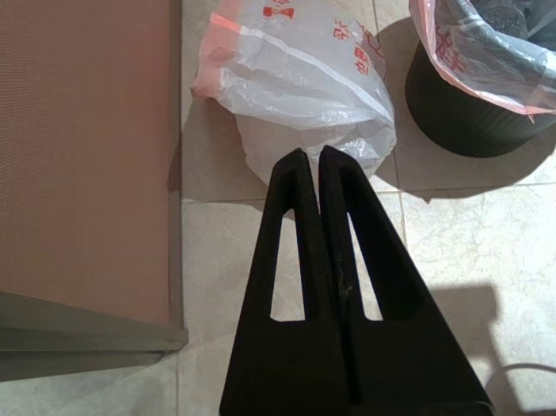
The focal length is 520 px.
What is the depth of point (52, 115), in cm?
33.2
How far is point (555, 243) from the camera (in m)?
0.689
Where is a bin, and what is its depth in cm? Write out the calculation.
Pixel: (466, 118)
Edge pixels: (406, 81), (522, 144)
Size in the image = sqrt((522 - 406)^2 + (144 - 81)^2) = 132 px
Actual size: about 17.4 cm
Depth = focal length * actual size / size in the image = 520 * 17.4 / 132 = 68.5 cm
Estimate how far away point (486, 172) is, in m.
0.723
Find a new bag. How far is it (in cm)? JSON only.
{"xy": [300, 71], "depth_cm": 48.7}
